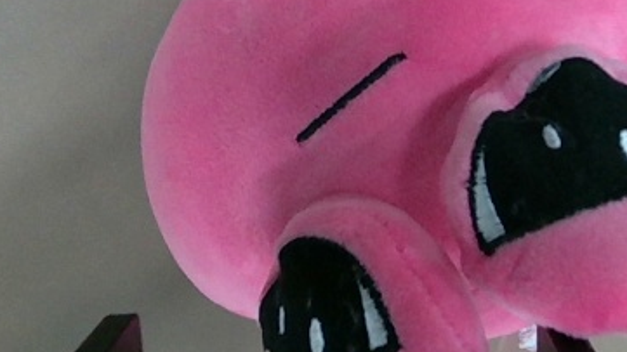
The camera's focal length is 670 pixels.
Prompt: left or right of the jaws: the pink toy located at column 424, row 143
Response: right

